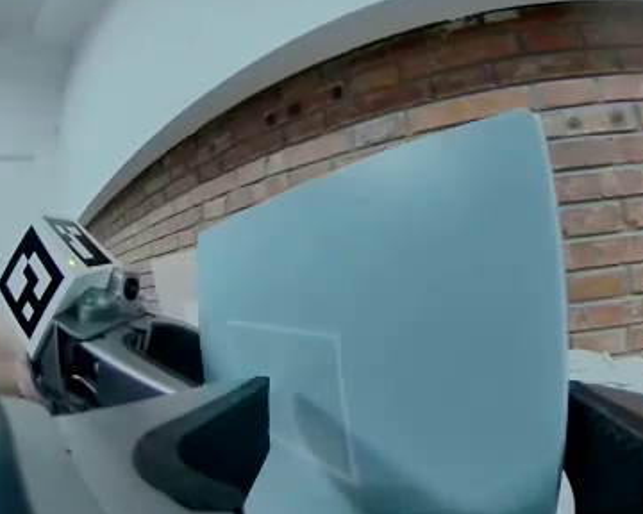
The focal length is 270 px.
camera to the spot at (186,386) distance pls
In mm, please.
148 mm
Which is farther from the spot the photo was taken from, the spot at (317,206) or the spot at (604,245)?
the spot at (604,245)
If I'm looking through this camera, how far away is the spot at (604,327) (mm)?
296 mm
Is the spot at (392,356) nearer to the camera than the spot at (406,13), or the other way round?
the spot at (392,356)
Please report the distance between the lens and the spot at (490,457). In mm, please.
51 mm
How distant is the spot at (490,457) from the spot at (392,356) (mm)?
39 mm
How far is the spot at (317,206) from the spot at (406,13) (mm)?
489 mm
